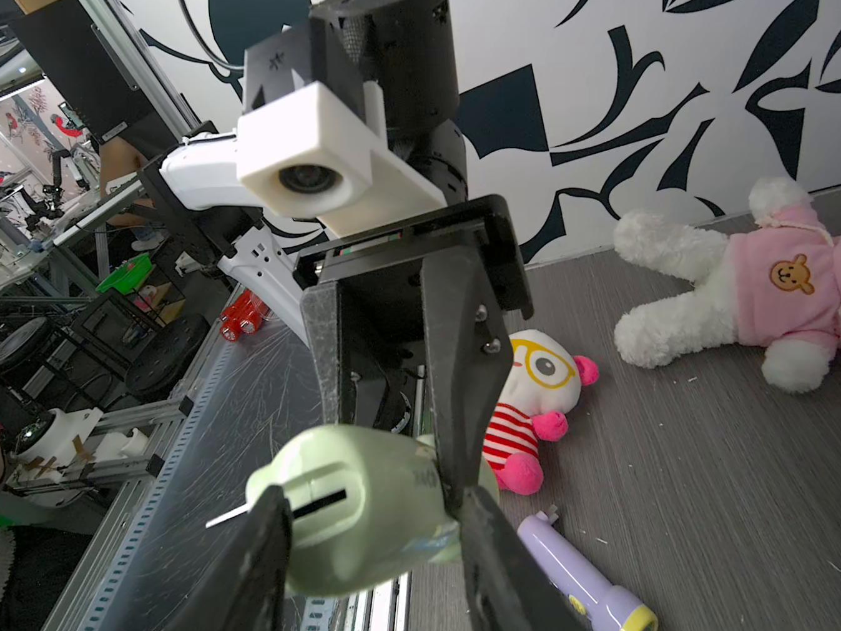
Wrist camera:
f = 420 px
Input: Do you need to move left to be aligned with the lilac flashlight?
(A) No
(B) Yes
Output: A
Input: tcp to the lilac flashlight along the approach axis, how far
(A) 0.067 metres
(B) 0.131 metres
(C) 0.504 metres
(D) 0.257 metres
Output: B
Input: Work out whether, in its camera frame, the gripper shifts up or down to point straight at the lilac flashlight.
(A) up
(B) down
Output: B
